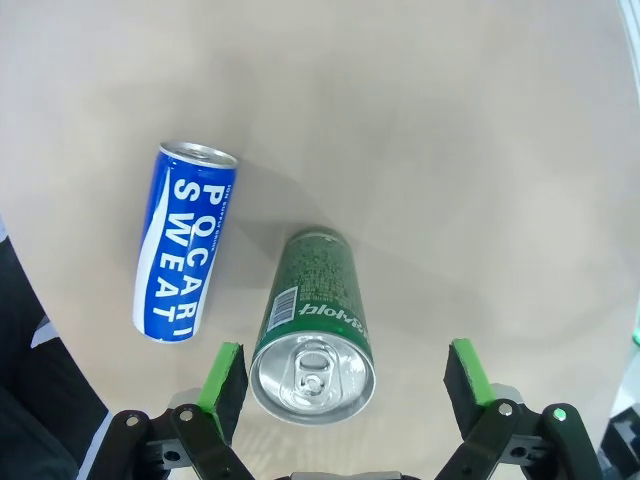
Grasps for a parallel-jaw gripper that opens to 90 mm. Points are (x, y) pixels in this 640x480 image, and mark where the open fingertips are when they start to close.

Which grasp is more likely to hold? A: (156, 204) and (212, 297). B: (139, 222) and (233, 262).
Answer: B

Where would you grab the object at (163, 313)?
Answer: [[140, 229], [232, 260]]

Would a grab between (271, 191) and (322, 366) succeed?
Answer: No

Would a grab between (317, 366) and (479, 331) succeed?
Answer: No

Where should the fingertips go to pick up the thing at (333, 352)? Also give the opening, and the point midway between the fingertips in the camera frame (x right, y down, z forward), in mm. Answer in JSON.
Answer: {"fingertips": [[235, 338], [392, 343]], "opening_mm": 74, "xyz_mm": [-2, 45, 165]}

